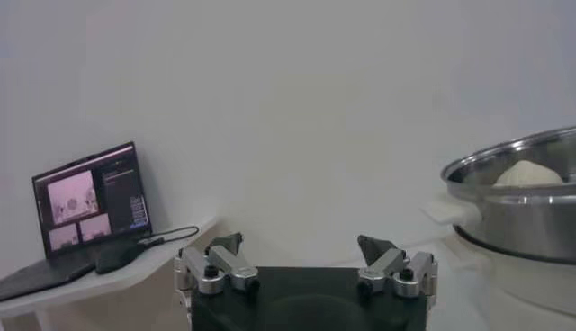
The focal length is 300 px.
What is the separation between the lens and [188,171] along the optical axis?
805 millimetres

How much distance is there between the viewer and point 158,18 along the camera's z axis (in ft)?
2.62

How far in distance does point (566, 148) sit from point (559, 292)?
10.53 inches

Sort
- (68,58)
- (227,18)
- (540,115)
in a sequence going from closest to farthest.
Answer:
(540,115)
(227,18)
(68,58)

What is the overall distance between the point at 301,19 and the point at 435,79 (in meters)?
0.35

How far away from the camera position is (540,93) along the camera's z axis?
2.095 ft

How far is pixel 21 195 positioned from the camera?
91.4 centimetres

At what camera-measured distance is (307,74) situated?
732 mm

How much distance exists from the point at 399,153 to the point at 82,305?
3.273 ft

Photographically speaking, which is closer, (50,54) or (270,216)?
(270,216)

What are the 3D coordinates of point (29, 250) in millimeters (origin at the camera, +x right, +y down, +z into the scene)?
(-807, 249, 917)

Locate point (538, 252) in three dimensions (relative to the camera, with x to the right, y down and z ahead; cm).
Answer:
(23.2, 7.6, 27.2)

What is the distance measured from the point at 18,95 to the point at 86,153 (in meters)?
0.29

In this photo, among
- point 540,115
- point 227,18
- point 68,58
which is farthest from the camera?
point 68,58

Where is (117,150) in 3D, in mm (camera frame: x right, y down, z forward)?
(-476, -55, 824)

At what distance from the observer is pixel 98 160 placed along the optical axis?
32.84 inches

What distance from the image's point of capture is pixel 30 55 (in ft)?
2.90

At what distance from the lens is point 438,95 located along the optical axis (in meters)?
0.68

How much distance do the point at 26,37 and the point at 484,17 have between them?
4.069 feet

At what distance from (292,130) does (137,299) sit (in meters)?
0.65

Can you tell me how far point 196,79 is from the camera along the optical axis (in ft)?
2.58

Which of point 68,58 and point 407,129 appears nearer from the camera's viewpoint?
point 407,129

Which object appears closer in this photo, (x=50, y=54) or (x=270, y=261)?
(x=270, y=261)
